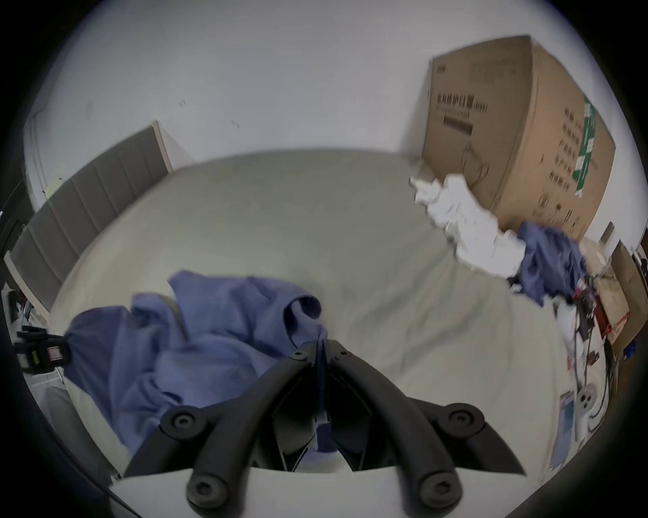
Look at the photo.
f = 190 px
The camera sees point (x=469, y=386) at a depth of 0.16 metres.
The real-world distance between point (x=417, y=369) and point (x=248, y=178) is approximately 0.68 metres.
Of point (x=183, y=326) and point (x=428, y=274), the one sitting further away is point (x=428, y=274).
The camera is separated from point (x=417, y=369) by 0.19 metres.
